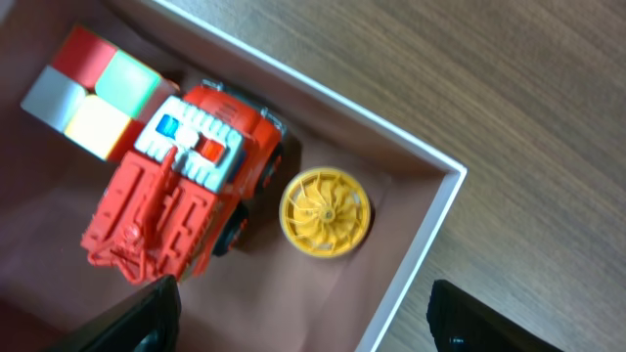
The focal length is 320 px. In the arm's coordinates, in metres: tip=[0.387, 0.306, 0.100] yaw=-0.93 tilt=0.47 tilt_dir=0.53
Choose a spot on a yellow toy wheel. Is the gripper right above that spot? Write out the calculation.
Yellow toy wheel: at (325, 201)
Spot straight below the gripper: (301, 242)
Gap right in the image ≈ 0.013 m
Gap up in the image ≈ 0.023 m
Image right, in the arm's axes = (cos(yaw), sin(yaw)) = (cos(-0.93), sin(-0.93)) = (0.598, -0.802)
Image up, in the arm's axes = (-sin(yaw), cos(yaw)) = (0.802, 0.598)
Move = gap right × image right + gap up × image up = 0.013 × (0.598, -0.802) + 0.023 × (0.802, 0.598) = (0.026, 0.003) m
Target = tip + move = (0.387, 0.306) + (0.026, 0.003) = (0.413, 0.309) m
Length of the move = √(0.026² + 0.003²) = 0.026 m
Lined up (within 0.02 m)? 0.026 ≥ 0.02, so no
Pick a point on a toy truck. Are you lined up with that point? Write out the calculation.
Toy truck: at (170, 220)
Spot straight below the gripper: (301, 242)
Gap right in the image ≈ -0.053 m
Gap up in the image ≈ 0.017 m
Image right, in the arm's axes = (cos(yaw), sin(yaw)) = (cos(-0.93), sin(-0.93)) = (0.598, -0.802)
Image up, in the arm's axes = (-sin(yaw), cos(yaw)) = (0.802, 0.598)
Move = gap right × image right + gap up × image up = -0.053 × (0.598, -0.802) + 0.017 × (0.802, 0.598) = (-0.018, 0.053) m
Target = tip + move = (0.387, 0.306) + (-0.018, 0.053) = (0.369, 0.359) m
Length of the move = √((-0.018)² + 0.053²) = 0.056 m
Lined up (within 0.02 m)? 0.056 ≥ 0.02, so no
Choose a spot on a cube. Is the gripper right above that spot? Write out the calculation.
Cube: at (55, 97)
Spot straight below the gripper: (301, 242)
Gap right in the image ≈ -0.117 m
Gap up in the image ≈ 0.072 m
Image right, in the arm's axes = (cos(yaw), sin(yaw)) = (cos(-0.93), sin(-0.93)) = (0.598, -0.802)
Image up, in the arm's axes = (-sin(yaw), cos(yaw)) = (0.802, 0.598)
Move = gap right × image right + gap up × image up = -0.117 × (0.598, -0.802) + 0.072 × (0.802, 0.598) = (-0.012, 0.137) m
Target = tip + move = (0.387, 0.306) + (-0.012, 0.137) = (0.375, 0.443) m
Length of the move = √((-0.012)² + 0.137²) = 0.138 m
Lined up (within 0.02 m)? 0.138 ≥ 0.02, so no
